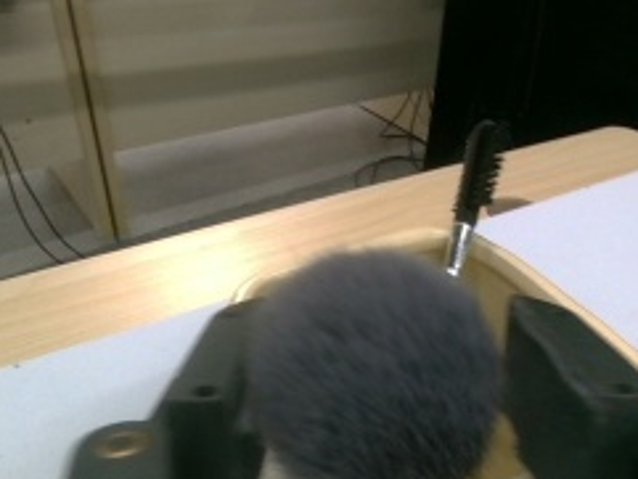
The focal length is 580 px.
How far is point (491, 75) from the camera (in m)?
1.323
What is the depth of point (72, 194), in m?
1.387
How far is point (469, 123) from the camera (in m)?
1.400
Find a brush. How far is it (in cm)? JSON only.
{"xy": [369, 345], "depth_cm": 6.5}
